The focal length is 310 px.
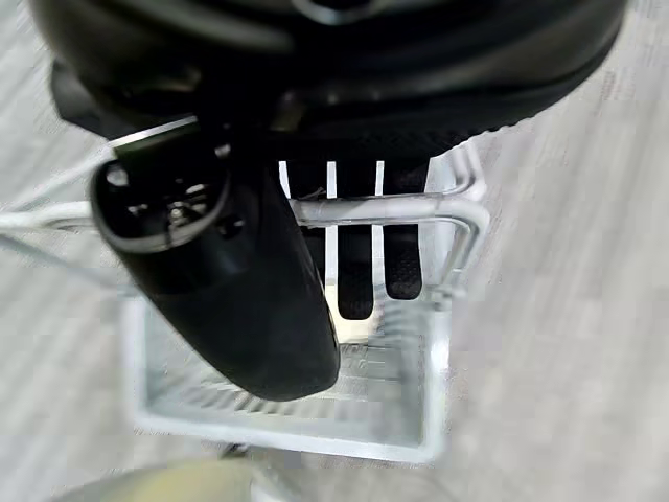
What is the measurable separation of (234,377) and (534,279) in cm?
71.0

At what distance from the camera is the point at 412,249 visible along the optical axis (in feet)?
0.349

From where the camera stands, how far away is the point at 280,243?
6.6 cm

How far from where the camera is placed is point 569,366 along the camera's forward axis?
1.983 ft

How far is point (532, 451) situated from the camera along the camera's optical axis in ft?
1.879

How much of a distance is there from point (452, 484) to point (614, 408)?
340mm

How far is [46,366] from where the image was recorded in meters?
0.619

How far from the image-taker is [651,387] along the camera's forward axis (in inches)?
23.46

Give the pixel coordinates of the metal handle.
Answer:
[419,208]

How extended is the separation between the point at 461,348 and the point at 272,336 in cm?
62.0

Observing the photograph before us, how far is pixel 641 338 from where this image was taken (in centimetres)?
61.6

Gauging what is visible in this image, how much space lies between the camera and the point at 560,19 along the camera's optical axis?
46 millimetres

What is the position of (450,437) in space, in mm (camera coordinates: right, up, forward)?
(215, -324, 579)

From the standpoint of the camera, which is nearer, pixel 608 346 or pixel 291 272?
pixel 291 272

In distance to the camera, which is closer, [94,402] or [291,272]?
[291,272]

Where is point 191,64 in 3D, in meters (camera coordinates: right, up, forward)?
(-0.020, 0.028, 0.045)

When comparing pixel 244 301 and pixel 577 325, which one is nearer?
pixel 244 301

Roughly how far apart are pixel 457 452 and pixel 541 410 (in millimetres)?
178
